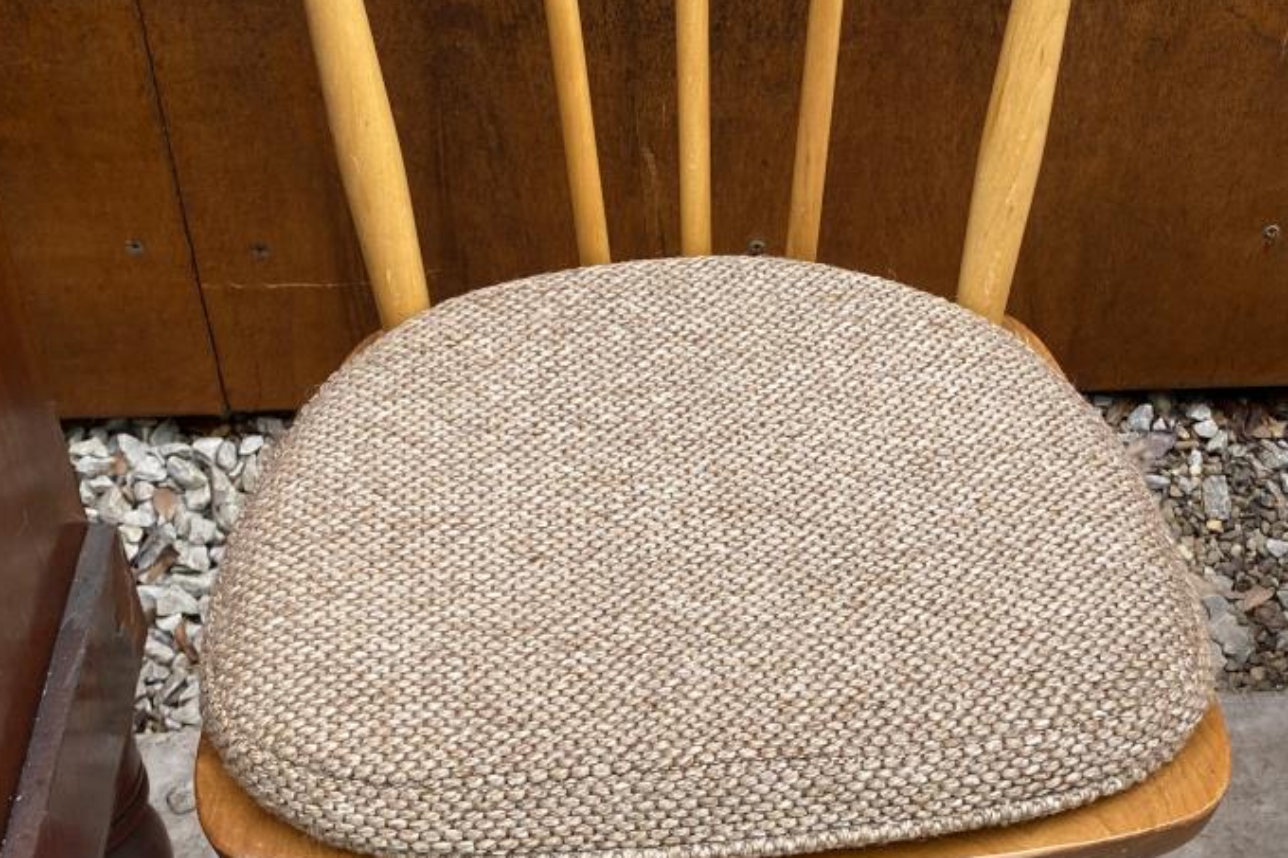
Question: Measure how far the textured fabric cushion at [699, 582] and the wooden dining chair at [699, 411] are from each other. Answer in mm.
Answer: 95 millimetres

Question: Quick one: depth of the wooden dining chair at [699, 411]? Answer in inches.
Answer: 42.6 inches

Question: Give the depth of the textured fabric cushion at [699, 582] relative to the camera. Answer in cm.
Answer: 101.0 centimetres

